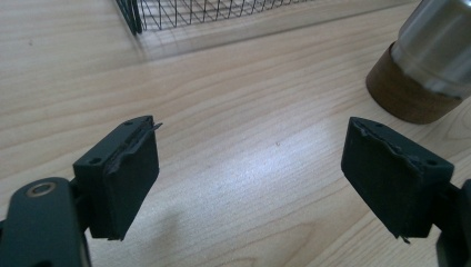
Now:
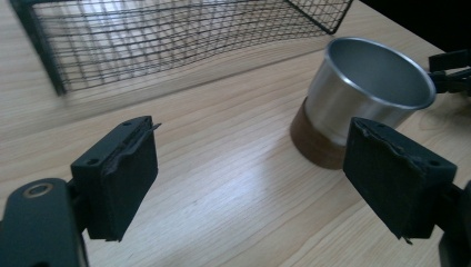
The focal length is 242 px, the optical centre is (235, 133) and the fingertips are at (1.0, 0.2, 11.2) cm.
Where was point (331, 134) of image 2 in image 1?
[428, 78]
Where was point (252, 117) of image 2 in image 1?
[325, 68]
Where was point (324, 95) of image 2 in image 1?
[431, 29]
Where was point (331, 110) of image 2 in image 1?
[436, 47]
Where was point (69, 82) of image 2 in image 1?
[144, 25]
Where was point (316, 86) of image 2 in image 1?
[418, 22]
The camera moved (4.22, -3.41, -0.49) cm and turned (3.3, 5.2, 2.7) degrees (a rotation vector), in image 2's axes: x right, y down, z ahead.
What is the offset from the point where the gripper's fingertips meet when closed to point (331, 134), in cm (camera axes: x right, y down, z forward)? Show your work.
Same point in image 1: (428, 78)
Lens distortion: small
Without the rotation = (428, 78) rotated by (-3.3, -5.2, -2.7) degrees = (390, 88)
Parallax in x = 390 − 331 = 59 px
Pixels from centre = 390 − 235 = 155 px
Depth = (focal length × move right − pixels from centre × move ahead) / parallax = (242 × 4.22 − 155 × (-0.49)) / 59 = (1021.24 − (-75.95)) / 59 = 1097.19 / 59 = 18.6 cm
Right of the camera = (x − centre x) × depth / focal length = (331 − 235) × 18.6 / 242 = 7.4 cm
Down from the camera = (y − centre y) × depth / focal length = (134 − 133) × 18.6 / 242 = 0.1 cm
Offset = (right, down, depth) − fingertips = (7.4, 0.1, 18.6) − (1.0, 0.2, 11.2) = (6.4, -0.1, 7.4) cm
Between the fingers? no
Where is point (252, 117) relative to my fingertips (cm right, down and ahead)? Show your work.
Same point in image 1: (325, 68)
Lens distortion: small
Without the rotation = (325, 68) rotated by (-3.3, -5.2, -2.7) degrees = (297, 81)
Parallax in x = 297 − 252 = 45 px
Pixels from centre = 297 − 235 = 62 px
Depth = (focal length × move right − pixels from centre × move ahead) / parallax = (242 × 4.22 − 62 × (-0.49)) / 45 = (1021.24 − (-30.38)) / 45 = 1051.62 / 45 = 23.4 cm
Right of the camera = (x − centre x) × depth / focal length = (252 − 235) × 23.4 / 242 = 1.6 cm
Down from the camera = (y − centre y) × depth / focal length = (117 − 133) × 23.4 / 242 = -1.5 cm
Offset = (right, down, depth) − fingertips = (1.6, -1.5, 23.4) − (1.0, 0.2, 11.2) = (0.6, -1.7, 12.2) cm
Between the fingers? no
